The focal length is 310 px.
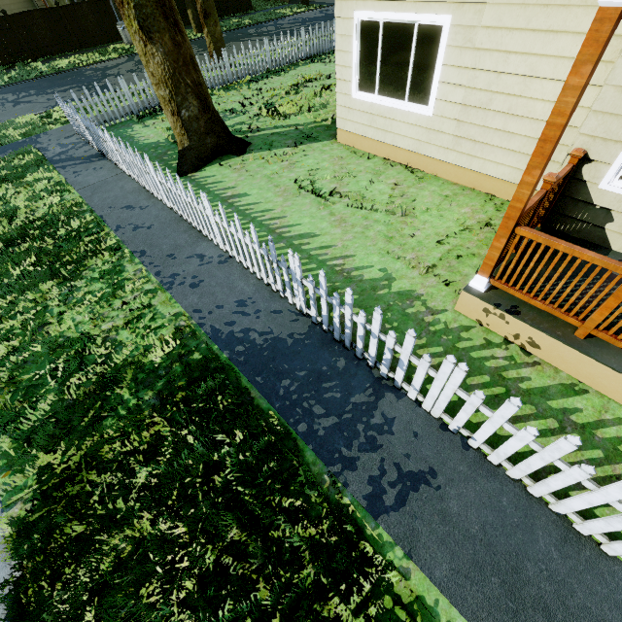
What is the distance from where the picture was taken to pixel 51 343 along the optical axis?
4508mm

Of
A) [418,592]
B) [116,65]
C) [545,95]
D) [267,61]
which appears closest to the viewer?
[418,592]

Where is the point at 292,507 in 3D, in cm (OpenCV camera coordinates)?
(-18, 190, 301)

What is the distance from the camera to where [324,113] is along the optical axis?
928 centimetres

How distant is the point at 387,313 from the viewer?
441 cm

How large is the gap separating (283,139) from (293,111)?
7.22 feet

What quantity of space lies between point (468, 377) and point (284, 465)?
2.35m

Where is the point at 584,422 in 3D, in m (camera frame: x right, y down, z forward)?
(2.87, 1.17, 3.27)

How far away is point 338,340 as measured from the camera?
13.8ft

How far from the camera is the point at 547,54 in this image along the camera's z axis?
4273mm

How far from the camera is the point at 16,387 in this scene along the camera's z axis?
4.21 metres

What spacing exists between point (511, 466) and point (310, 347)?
8.11 ft

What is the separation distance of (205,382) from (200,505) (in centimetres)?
138

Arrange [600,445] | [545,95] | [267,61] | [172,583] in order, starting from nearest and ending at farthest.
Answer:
[172,583] → [600,445] → [545,95] → [267,61]

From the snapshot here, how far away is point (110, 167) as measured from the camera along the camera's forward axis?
830 centimetres

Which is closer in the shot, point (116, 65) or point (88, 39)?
point (116, 65)

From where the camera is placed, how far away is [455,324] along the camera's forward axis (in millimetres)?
4172

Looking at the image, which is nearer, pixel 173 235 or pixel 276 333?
pixel 276 333

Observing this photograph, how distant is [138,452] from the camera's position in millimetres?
3482

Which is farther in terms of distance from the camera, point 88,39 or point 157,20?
point 88,39

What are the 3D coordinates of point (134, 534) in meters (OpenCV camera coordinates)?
(-1.70, 2.15, 3.00)

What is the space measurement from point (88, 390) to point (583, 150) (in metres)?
6.97

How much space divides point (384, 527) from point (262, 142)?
872cm
